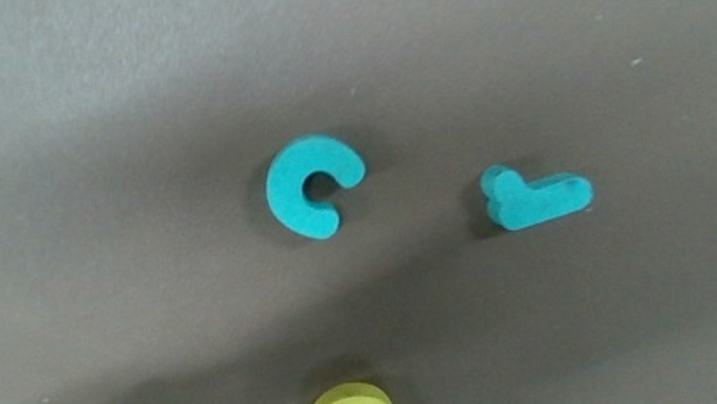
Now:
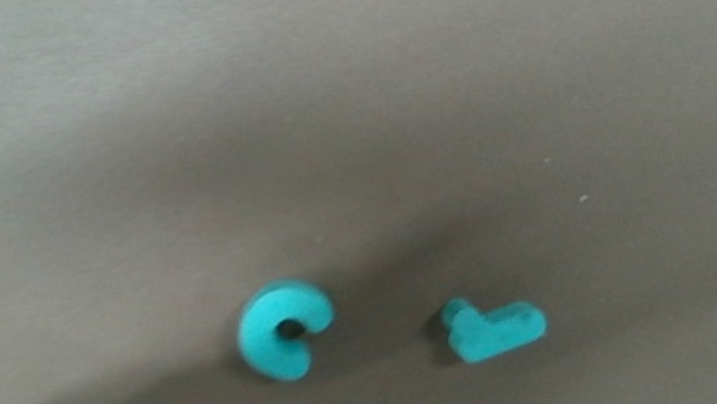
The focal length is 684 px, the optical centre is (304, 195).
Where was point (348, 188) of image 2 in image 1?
[386, 36]
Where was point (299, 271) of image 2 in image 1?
[329, 128]
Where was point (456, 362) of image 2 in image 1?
[495, 232]
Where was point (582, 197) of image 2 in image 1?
[636, 59]
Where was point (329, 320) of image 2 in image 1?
[361, 176]
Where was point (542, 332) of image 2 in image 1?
[588, 202]
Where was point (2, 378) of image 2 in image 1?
[15, 225]
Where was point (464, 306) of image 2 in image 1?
[505, 170]
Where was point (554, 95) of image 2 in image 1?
out of view
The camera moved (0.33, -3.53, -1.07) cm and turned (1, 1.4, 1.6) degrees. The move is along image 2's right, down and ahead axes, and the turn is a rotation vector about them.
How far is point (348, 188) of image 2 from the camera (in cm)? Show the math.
Same point in image 1: (386, 36)
Lens distortion: small
Corrected for the turn = (386, 36) rotated by (-1, -1.4, -1.6) degrees = (365, 47)
Shift in y = 47 - 188 = -141 px
Pixels from centre = 47 - 195 = -148 px
Depth = (focal length * move down - pixels from centre * move ahead) / shift = (684 * (-3.53) - (-148) * (-1.07)) / (-141) = (-2414.52 - 158.36) / (-141) = -2572.88 / (-141) = 18.2 cm
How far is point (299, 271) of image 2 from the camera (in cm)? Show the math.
Same point in image 1: (329, 128)
Lens distortion: small
Corrected for the turn = (329, 128) rotated by (-1, -1.4, -1.6) degrees = (311, 140)
Shift in y = 140 - 271 = -131 px
Pixels from centre = 140 - 195 = -55 px
Depth = (focal length * move down - pixels from centre * move ahead) / shift = (684 * (-3.53) - (-55) * (-1.07)) / (-131) = (-2414.52 - 58.85) / (-131) = -2473.37 / (-131) = 18.9 cm
